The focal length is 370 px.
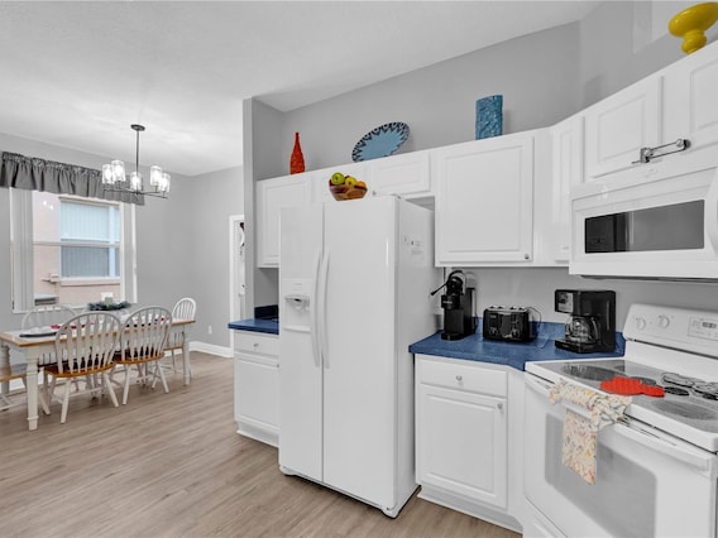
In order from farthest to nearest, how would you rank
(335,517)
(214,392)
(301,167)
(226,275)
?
(226,275)
(214,392)
(301,167)
(335,517)

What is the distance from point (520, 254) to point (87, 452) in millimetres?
3289

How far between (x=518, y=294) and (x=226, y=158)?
4238 mm

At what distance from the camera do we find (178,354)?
5761mm

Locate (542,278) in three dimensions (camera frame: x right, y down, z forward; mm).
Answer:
(1155, 60, 2302)

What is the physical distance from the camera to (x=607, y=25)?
2071 mm

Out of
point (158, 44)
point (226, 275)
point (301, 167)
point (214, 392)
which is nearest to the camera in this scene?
point (158, 44)

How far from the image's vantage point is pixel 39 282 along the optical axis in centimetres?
439

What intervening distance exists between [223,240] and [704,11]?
5420mm

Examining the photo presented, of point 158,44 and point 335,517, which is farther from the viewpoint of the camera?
point 158,44

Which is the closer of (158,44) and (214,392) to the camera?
(158,44)

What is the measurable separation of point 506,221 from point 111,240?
516 centimetres

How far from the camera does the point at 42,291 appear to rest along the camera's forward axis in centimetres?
442

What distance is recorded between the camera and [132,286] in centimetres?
522

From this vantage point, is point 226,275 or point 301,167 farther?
point 226,275

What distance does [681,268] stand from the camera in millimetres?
1309

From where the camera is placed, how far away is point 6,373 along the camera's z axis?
322cm

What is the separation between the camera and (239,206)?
545cm

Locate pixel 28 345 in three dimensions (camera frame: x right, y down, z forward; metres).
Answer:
(-2.74, 0.64, 3.09)

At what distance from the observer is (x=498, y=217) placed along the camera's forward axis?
7.06 ft

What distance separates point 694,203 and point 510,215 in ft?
2.93

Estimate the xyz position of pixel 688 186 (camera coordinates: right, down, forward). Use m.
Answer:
(1.16, -0.29, 1.29)

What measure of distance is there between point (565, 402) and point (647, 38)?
1.93 meters
